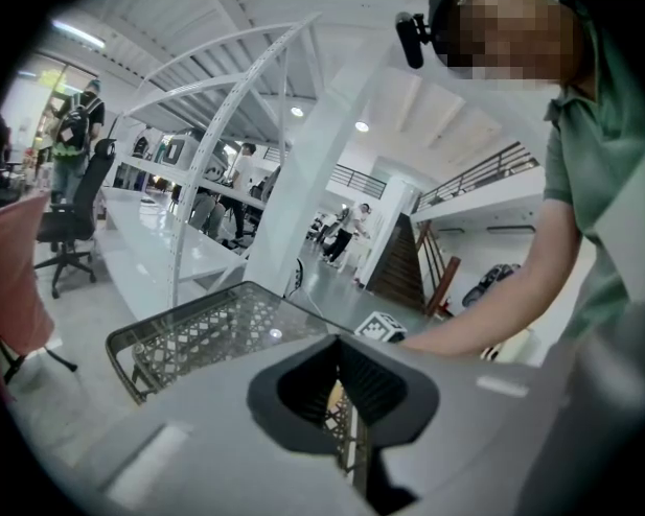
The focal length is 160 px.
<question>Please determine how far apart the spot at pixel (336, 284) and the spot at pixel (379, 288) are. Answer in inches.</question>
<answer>36.9 in</answer>
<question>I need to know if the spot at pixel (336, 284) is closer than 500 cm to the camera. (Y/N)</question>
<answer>Y</answer>
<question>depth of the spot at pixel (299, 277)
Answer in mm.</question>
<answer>1252 mm</answer>
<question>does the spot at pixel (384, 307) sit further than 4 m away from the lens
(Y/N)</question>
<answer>N</answer>
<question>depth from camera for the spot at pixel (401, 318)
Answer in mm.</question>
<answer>2178 mm</answer>
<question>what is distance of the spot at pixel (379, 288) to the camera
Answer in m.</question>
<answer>2.815 m</answer>
